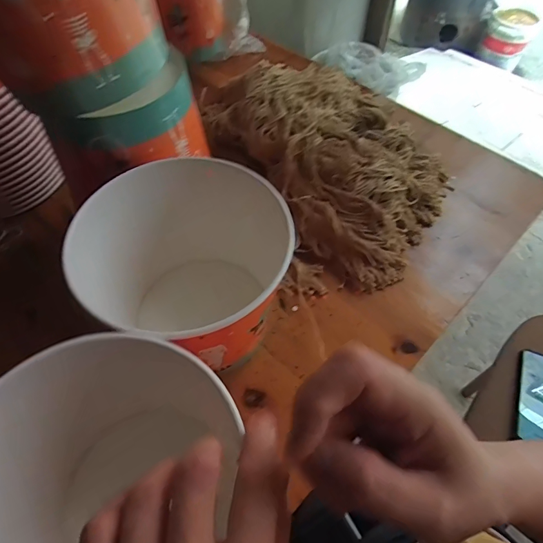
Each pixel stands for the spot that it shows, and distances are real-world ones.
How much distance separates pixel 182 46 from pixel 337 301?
0.488 meters

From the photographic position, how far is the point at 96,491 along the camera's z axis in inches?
10.66

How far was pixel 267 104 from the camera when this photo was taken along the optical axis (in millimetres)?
477

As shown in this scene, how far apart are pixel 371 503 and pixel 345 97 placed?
538mm

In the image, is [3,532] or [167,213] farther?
[167,213]

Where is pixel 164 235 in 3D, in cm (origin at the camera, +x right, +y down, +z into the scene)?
(-10.3, -3.5, 37.8)

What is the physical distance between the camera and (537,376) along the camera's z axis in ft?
2.136

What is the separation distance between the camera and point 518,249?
4.194 ft

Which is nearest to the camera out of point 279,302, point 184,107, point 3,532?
point 3,532

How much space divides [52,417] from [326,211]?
0.308 meters

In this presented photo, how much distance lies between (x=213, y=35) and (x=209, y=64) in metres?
0.045

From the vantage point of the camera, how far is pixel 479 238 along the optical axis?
0.483 metres

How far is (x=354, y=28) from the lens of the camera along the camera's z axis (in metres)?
1.390

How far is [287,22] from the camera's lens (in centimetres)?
120.4

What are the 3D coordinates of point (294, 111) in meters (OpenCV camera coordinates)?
(0.027, -0.191, 0.466)

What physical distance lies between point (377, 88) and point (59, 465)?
3.974 ft

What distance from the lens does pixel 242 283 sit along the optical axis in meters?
0.414

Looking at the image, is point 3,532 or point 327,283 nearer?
point 3,532

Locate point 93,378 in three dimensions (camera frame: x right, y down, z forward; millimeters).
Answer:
(-134, 81, 294)

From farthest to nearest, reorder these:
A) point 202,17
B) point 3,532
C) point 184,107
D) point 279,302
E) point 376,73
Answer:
point 376,73
point 202,17
point 279,302
point 184,107
point 3,532

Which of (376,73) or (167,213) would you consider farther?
(376,73)

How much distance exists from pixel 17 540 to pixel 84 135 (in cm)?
27.6

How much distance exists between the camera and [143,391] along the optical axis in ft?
1.009
